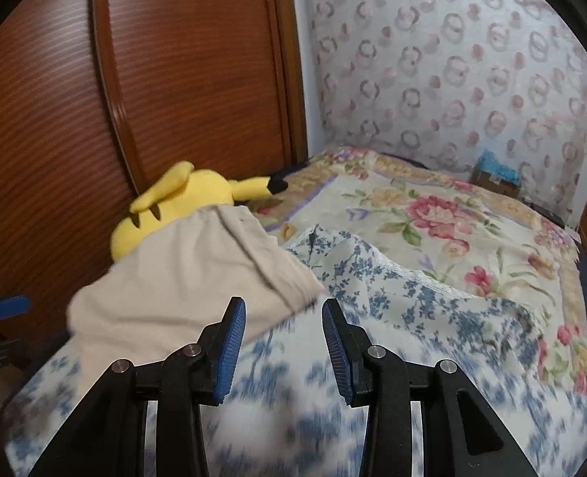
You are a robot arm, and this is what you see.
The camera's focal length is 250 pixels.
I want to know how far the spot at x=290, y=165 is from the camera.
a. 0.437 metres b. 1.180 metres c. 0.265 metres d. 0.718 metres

b

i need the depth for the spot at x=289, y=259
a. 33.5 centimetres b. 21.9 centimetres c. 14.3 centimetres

b

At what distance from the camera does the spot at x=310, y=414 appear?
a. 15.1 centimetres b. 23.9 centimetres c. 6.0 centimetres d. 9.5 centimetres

a

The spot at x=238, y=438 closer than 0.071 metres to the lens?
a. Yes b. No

b

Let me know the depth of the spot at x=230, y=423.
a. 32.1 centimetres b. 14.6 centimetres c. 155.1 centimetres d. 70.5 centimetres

b

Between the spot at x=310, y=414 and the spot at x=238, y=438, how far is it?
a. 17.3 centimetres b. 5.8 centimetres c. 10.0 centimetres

b

